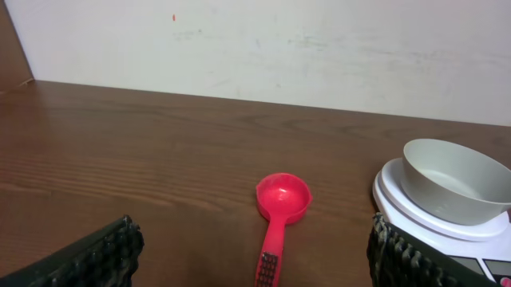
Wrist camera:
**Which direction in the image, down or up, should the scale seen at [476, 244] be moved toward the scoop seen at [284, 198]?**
up

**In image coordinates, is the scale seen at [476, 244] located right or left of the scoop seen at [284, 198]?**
right

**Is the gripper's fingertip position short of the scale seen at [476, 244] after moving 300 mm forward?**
nope

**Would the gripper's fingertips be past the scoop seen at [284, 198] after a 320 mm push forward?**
yep

